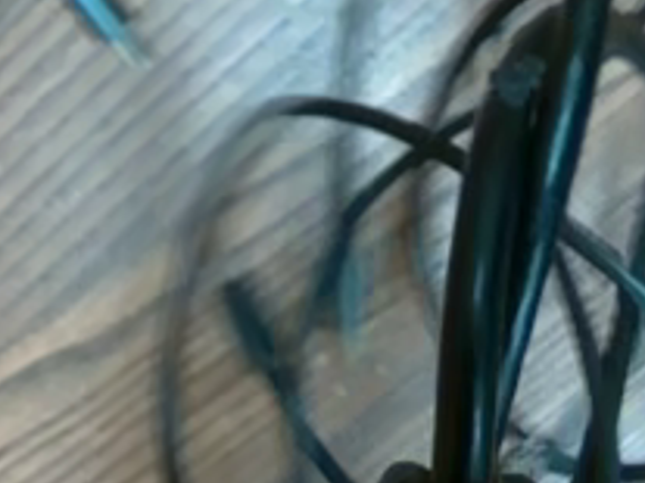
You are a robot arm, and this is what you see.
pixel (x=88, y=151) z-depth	0.292 m
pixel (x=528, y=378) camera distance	0.292 m
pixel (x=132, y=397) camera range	0.294 m
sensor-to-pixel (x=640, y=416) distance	0.292 m
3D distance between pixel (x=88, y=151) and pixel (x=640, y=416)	0.175 m
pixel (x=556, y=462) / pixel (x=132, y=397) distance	0.121 m
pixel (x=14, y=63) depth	0.292 m
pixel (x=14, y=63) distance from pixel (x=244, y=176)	0.070 m
